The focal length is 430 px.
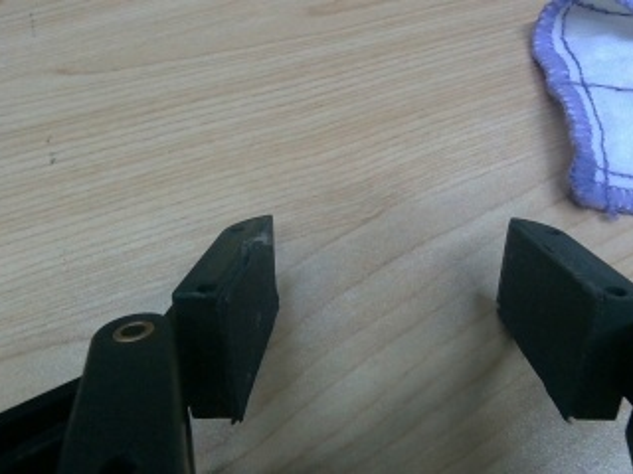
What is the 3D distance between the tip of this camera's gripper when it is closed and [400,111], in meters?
0.055

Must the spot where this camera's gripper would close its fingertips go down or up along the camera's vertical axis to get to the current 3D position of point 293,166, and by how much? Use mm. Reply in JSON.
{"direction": "up", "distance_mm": 28}

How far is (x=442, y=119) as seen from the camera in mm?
134

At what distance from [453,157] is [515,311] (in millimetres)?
57

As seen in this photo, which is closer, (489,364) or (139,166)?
(489,364)

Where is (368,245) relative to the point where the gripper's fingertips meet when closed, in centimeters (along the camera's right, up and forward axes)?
(-0.4, 0.5, 0.2)

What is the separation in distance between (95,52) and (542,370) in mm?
172

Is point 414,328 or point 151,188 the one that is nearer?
point 414,328

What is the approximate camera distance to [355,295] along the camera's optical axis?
0.108 metres

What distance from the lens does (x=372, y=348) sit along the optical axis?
10.1cm

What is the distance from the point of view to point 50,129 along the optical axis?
142 mm

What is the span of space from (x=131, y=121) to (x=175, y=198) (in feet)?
0.117

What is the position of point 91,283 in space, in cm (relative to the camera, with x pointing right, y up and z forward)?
(-5.7, -1.2, 11.4)

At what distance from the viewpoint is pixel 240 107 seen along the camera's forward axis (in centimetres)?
14.2

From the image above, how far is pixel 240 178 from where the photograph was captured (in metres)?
0.128

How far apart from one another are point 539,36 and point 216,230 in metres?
0.129

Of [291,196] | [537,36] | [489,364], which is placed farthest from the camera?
[537,36]

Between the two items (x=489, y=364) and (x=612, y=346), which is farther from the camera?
(x=489, y=364)

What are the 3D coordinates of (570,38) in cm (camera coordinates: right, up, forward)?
(8.8, 6.9, 14.2)

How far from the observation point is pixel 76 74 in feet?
0.505

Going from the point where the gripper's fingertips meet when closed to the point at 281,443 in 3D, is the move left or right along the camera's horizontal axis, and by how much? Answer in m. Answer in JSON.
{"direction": "left", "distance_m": 0.026}

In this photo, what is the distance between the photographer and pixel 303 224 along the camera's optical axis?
119mm

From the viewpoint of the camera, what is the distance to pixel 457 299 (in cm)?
10.5

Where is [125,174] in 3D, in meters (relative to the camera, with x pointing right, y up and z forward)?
(-0.056, 0.018, 0.131)

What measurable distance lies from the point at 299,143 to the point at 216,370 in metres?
0.082

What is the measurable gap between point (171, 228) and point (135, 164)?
27 millimetres

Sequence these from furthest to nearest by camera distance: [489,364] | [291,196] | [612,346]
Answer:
[291,196], [489,364], [612,346]
